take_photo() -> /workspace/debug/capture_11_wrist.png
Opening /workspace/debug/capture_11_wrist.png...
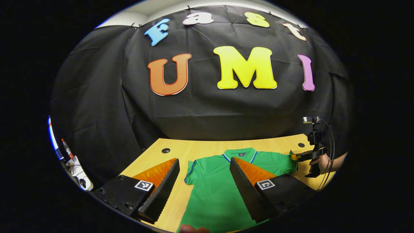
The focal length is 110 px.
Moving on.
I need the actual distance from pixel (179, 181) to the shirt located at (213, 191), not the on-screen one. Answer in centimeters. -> 13.8
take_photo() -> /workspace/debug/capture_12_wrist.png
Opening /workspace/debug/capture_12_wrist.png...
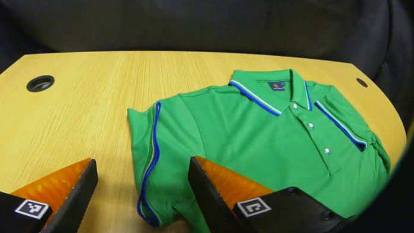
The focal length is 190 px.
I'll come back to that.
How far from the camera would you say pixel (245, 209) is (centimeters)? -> 8.3
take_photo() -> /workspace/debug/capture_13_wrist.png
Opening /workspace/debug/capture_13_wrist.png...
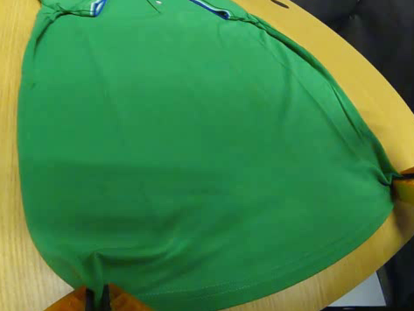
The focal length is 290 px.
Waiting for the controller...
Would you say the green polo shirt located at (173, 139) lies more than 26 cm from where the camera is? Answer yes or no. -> no
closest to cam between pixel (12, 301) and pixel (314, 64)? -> pixel (12, 301)
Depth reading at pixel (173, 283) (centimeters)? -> 14.5
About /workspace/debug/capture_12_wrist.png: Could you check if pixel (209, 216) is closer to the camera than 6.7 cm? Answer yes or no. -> no
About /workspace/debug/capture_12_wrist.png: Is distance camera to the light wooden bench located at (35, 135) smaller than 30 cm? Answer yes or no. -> yes
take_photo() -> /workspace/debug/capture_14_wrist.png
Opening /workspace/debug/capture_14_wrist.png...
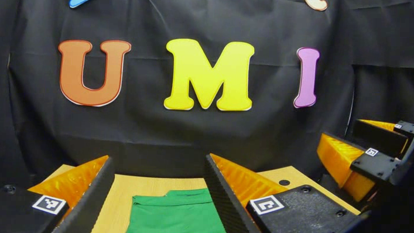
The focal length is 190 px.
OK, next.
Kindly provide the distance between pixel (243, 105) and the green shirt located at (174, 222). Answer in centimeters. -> 53.1
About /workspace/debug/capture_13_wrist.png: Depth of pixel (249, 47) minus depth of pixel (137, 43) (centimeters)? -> 7.4
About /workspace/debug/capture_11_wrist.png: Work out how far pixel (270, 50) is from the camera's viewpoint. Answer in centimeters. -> 38.7
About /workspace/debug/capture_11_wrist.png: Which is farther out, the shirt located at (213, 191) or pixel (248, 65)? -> pixel (248, 65)
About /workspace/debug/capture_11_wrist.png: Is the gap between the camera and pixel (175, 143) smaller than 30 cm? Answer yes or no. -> no
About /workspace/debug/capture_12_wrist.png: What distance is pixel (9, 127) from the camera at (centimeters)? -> 13.9
